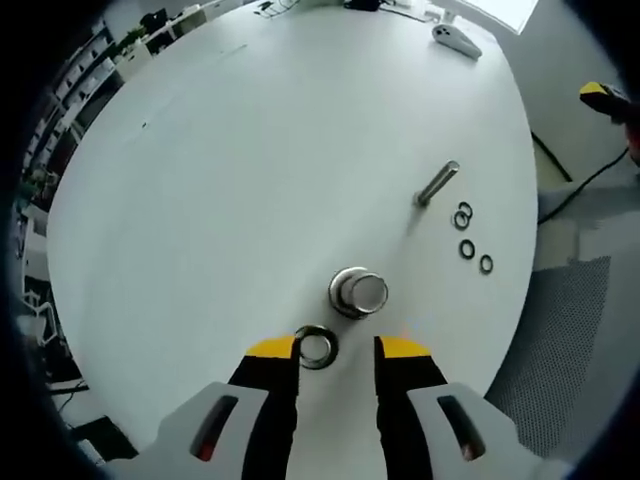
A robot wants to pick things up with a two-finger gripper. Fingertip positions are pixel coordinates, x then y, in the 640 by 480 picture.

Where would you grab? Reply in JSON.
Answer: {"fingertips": [[358, 328], [360, 259]]}

